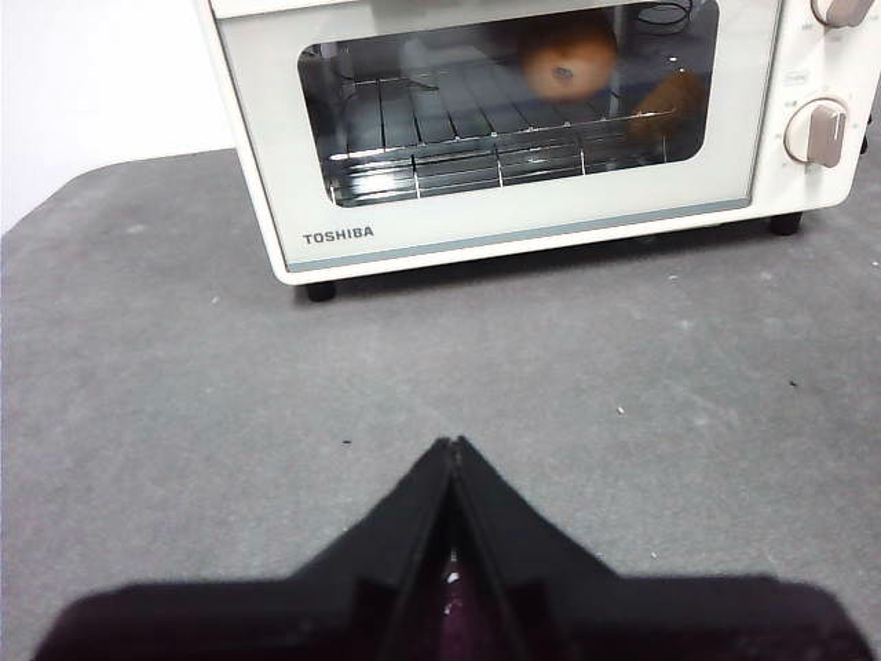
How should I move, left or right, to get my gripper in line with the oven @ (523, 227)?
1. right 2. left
1
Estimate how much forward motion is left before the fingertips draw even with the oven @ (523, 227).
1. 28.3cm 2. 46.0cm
1
